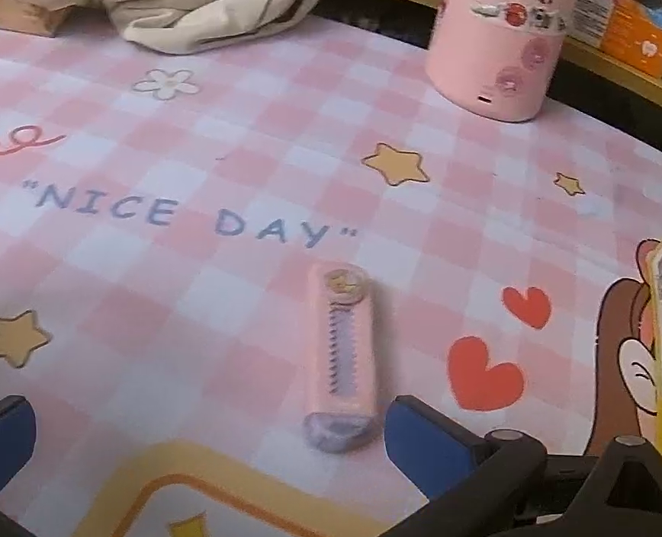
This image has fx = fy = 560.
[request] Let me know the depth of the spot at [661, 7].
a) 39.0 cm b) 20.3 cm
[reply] a) 39.0 cm
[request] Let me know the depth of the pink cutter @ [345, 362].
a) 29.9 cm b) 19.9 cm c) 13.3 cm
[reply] b) 19.9 cm
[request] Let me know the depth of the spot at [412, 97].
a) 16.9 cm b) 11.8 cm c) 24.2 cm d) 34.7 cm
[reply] d) 34.7 cm
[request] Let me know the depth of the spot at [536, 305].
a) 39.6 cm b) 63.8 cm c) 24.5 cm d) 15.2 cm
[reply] c) 24.5 cm
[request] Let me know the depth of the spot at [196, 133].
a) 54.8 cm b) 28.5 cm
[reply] b) 28.5 cm
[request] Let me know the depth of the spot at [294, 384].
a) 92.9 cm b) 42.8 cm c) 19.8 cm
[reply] c) 19.8 cm
